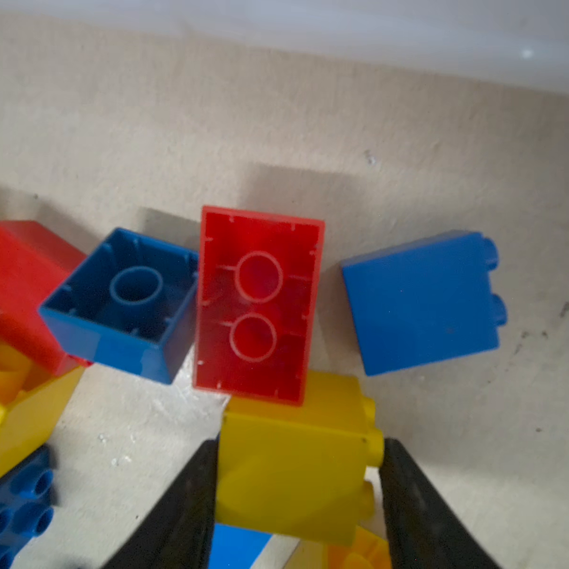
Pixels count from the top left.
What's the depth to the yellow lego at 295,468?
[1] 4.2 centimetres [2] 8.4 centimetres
2
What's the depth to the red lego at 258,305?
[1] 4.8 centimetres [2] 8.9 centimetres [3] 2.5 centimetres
2
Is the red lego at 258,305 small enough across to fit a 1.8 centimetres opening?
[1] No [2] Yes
1
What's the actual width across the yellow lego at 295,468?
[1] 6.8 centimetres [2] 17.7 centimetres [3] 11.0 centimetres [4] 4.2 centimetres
4
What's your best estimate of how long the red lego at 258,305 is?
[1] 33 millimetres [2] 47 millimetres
2
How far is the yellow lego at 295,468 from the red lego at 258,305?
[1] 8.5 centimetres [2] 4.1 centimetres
2
